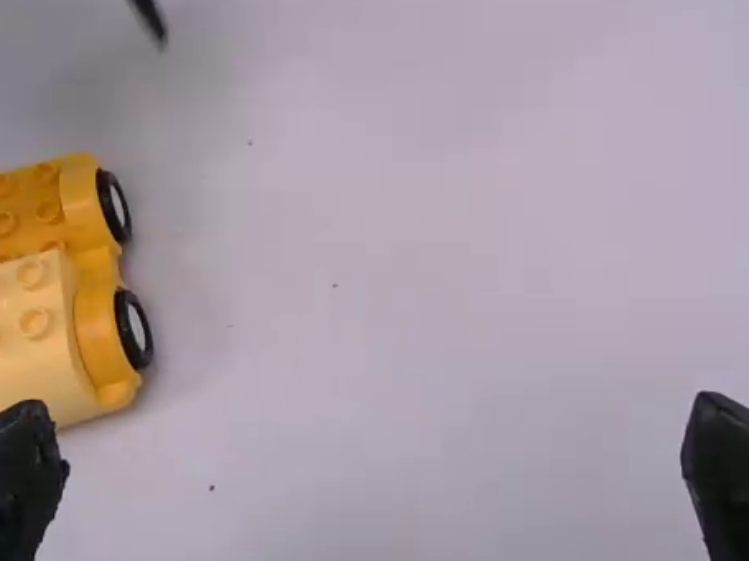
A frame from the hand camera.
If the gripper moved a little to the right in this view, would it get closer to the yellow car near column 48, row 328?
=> No.
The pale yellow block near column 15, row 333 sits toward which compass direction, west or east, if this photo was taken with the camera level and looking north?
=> West.
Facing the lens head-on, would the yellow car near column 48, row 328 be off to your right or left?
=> Right.
